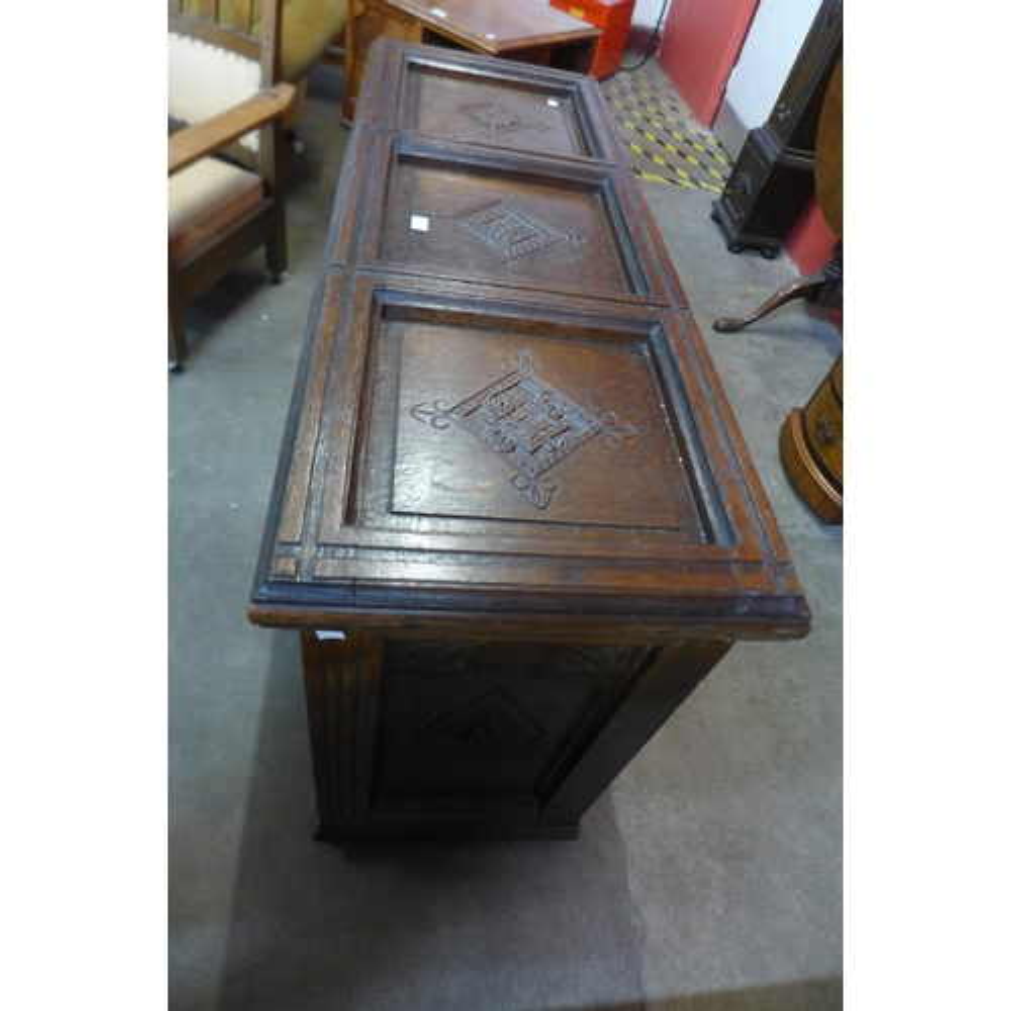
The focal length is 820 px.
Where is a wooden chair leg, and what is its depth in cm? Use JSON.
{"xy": [176, 328], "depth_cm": 235.1}
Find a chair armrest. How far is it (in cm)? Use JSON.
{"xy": [227, 126], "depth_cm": 213.0}
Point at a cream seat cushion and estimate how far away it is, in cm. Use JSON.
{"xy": [207, 203], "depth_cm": 232.0}
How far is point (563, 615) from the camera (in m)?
1.15
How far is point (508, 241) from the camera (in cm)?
169.2
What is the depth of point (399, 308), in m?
1.46
